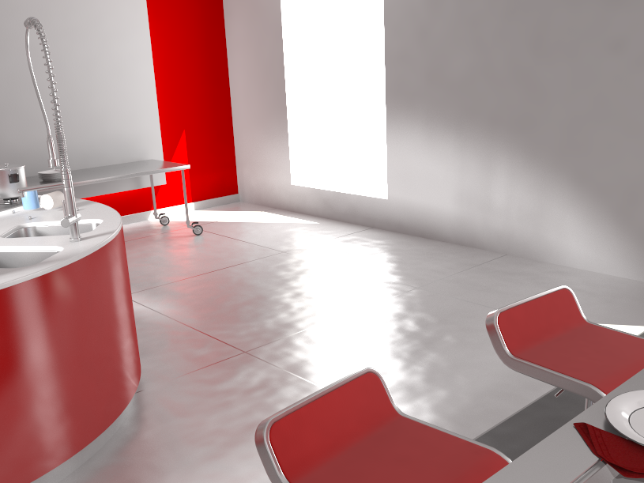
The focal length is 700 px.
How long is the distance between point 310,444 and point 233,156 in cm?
688

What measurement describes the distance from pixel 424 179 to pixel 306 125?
1.90 m

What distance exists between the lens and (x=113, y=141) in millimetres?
6856

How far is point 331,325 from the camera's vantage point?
4.32 meters

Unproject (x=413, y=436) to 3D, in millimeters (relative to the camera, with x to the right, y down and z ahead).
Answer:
(212, 452, 1606)

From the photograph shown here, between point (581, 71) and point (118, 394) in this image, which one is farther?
point (581, 71)

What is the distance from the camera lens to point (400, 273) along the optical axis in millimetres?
5294

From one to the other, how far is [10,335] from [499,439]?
78.3 inches

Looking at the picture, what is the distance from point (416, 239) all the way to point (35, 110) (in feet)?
11.8

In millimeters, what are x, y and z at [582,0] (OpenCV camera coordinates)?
(1765, -1630, 4783)

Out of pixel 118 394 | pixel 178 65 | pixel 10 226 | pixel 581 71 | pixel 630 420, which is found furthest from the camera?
pixel 178 65

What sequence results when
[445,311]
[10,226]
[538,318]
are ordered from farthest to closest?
[445,311], [10,226], [538,318]

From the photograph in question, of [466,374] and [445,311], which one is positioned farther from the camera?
[445,311]

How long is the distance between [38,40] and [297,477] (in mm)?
5831

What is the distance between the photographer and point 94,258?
115 inches

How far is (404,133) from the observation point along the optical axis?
20.4 feet

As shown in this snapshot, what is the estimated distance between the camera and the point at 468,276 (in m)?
5.14

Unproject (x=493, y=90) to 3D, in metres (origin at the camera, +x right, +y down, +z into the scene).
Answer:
(1.32, -1.16, 5.44)

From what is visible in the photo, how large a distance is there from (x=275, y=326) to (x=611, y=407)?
10.8 feet

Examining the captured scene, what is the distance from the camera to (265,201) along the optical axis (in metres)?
7.95

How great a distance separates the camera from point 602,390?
180cm

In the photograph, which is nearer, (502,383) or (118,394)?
(118,394)

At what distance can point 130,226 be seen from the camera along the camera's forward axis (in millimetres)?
7277
